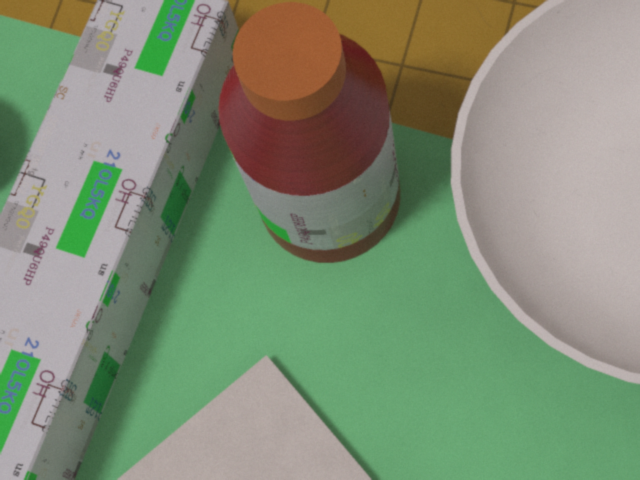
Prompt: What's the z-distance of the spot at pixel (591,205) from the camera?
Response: 430mm

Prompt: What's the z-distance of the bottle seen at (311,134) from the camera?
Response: 355mm

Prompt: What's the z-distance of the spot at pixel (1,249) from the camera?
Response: 407mm

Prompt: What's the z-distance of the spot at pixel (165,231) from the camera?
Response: 436mm

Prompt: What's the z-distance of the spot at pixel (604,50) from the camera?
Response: 434mm

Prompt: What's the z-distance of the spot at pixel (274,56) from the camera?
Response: 343mm

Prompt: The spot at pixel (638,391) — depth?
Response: 412mm

